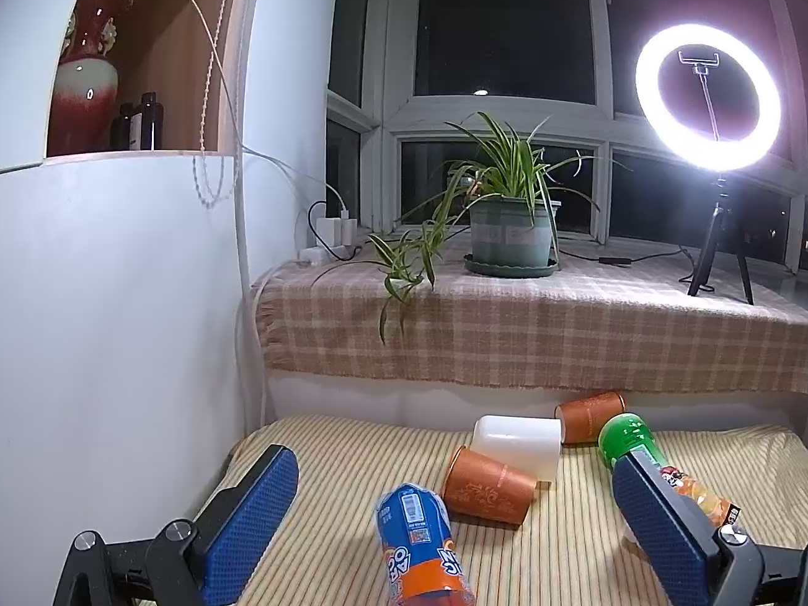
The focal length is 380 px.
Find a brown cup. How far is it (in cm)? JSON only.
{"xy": [482, 487], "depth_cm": 33.9}
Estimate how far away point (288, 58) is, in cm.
47.3
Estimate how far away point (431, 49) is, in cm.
95.6
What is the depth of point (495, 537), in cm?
34.0
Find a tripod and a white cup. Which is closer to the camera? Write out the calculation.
Tripod: at (717, 226), depth ≈ 47.1 cm
White cup: at (528, 445), depth ≈ 38.7 cm
Compare the depths: 38.7 < 47.1
Closer: white cup
